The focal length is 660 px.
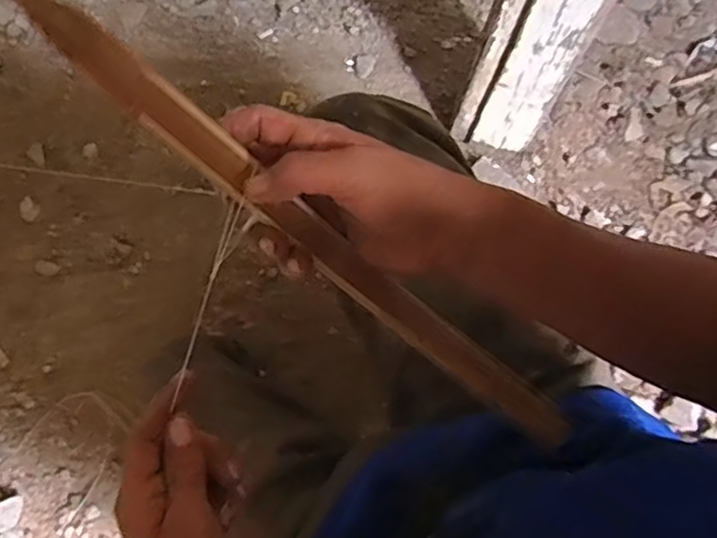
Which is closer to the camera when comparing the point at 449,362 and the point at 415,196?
the point at 415,196

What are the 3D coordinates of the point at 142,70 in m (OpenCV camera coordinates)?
(-0.119, -0.109, 0.341)

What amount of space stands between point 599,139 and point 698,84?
0.553 ft

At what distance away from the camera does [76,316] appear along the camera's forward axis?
0.855 metres

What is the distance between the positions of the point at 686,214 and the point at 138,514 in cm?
83.0

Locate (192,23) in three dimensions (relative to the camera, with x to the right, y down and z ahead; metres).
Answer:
(-0.255, -0.376, 0.952)

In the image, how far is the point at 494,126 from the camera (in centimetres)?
89.3

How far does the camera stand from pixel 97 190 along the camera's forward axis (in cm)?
90.1

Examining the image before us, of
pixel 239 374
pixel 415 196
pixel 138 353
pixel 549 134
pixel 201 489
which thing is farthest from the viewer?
pixel 549 134

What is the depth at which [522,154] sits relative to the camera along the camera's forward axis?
37.16 inches

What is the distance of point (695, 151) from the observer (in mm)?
966

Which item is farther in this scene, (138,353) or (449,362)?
(138,353)

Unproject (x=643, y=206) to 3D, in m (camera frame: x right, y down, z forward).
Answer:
(0.383, -0.089, 0.948)

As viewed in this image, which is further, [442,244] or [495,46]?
[495,46]

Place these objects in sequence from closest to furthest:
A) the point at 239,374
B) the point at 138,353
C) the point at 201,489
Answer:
1. the point at 201,489
2. the point at 239,374
3. the point at 138,353

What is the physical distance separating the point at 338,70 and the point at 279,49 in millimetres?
95

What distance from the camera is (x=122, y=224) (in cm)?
89.7

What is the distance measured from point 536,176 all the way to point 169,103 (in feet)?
2.255

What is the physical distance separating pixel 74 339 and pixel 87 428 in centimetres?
11.6

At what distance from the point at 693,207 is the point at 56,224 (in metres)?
0.881

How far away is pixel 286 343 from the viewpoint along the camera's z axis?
0.883 metres

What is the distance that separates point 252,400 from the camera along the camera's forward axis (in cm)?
70.4

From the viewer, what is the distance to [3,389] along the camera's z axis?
2.728ft
